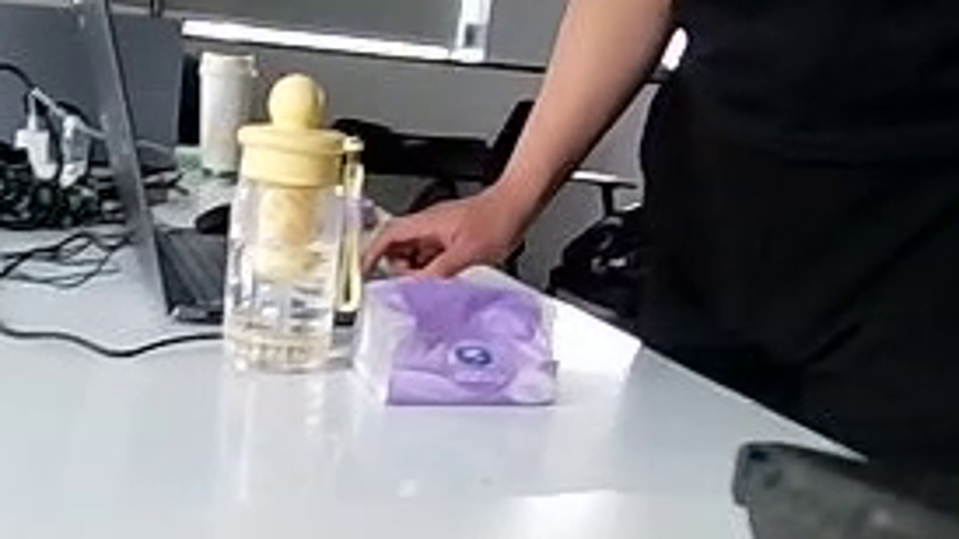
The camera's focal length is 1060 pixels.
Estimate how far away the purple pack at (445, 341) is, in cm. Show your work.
True size: about 12.2 cm
Opposite edges: (362, 341), (551, 341)
Apparent size = 551 - 362 = 189 px
Distance = focal length * true size / apparent size = 1060 * 12.2 / 189 = 68.4 cm
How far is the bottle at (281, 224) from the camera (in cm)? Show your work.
True size: about 7.8 cm
Opposite edges: (231, 221), (350, 229)
Apparent size = sqrt((350 - 231)^2 + (229 - 221)^2) = 119 px
Distance = focal length * true size / apparent size = 1060 * 7.8 / 119 = 69.5 cm
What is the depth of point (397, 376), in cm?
66.1
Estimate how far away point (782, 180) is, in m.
0.745
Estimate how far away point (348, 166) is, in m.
0.682
